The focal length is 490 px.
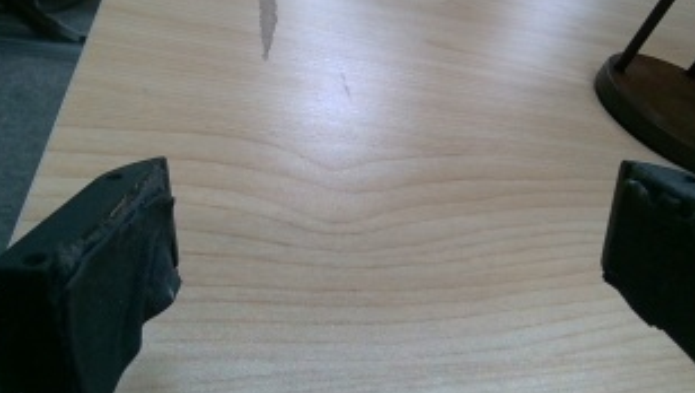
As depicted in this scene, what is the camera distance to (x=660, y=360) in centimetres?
15.9

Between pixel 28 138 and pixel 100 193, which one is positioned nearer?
pixel 100 193

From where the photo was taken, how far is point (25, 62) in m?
1.116

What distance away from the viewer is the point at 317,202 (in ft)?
0.544

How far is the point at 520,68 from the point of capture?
27.9 centimetres

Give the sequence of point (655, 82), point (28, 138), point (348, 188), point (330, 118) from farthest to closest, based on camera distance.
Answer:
1. point (28, 138)
2. point (655, 82)
3. point (330, 118)
4. point (348, 188)

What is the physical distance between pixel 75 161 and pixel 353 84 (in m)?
0.119

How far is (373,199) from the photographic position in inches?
6.85

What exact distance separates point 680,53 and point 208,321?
412mm

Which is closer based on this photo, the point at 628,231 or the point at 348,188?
the point at 628,231

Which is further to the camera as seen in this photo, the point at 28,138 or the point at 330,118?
the point at 28,138

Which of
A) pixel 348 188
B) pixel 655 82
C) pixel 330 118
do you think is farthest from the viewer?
pixel 655 82

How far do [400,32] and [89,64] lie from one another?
0.160 meters

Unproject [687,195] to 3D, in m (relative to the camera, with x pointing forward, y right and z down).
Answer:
(0.078, 0.054, 0.000)

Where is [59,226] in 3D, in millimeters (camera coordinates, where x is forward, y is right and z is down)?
(68, -41, 4)

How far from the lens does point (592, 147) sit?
24.0 cm

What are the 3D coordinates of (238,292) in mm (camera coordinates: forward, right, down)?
(136, -30, 26)

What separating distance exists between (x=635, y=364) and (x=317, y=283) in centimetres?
10.3

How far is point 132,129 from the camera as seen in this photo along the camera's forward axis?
166 mm

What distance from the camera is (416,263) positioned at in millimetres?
159

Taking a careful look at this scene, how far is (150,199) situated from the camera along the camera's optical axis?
8.2 centimetres

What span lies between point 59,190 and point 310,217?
7.5 cm

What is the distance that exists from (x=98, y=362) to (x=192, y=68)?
0.152 metres
